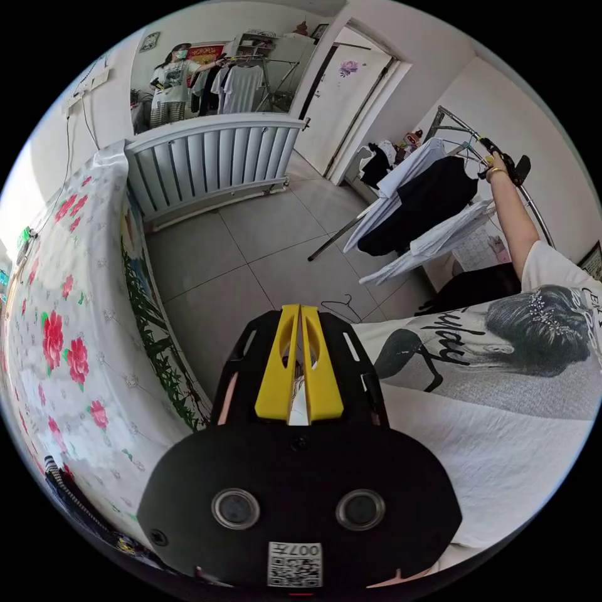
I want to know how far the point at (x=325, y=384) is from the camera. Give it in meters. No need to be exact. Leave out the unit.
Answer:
0.07
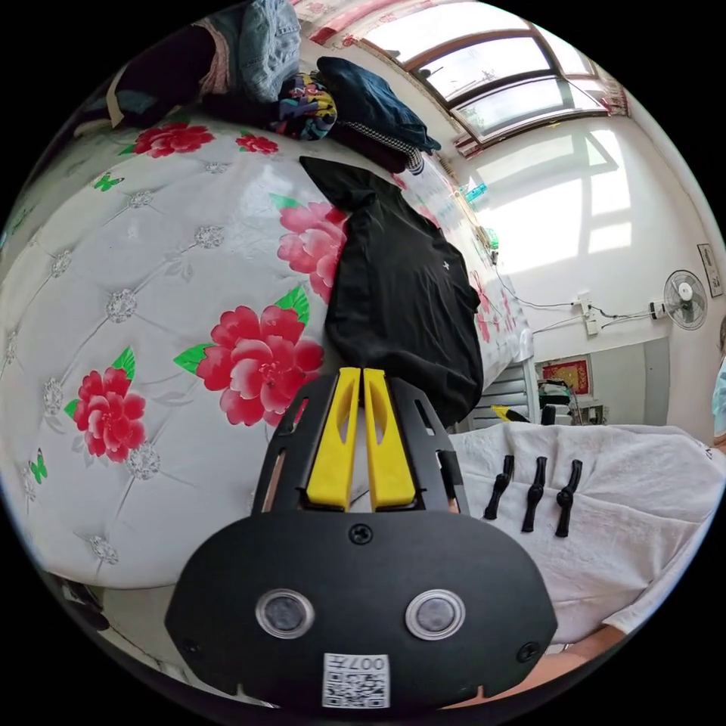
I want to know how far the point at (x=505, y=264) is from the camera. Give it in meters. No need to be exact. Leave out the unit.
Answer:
1.45
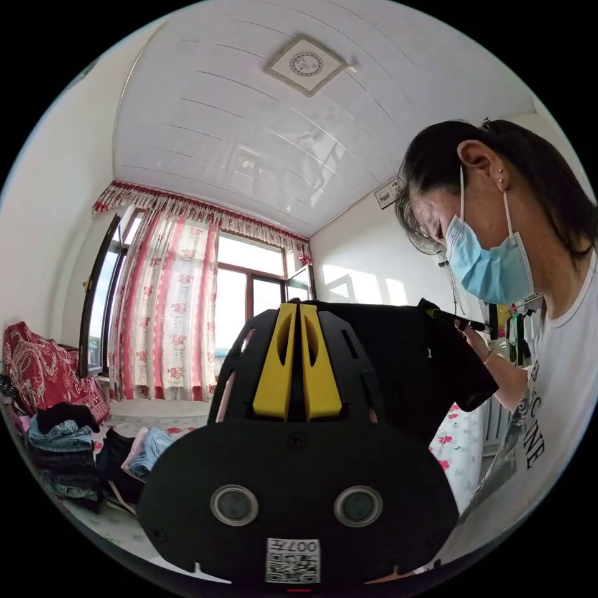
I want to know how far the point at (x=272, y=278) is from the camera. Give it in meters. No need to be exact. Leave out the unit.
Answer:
2.78
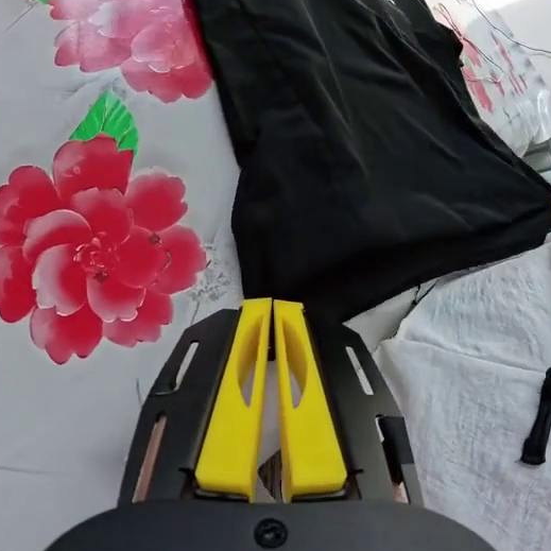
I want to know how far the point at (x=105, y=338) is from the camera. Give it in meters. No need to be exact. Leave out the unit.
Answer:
0.15
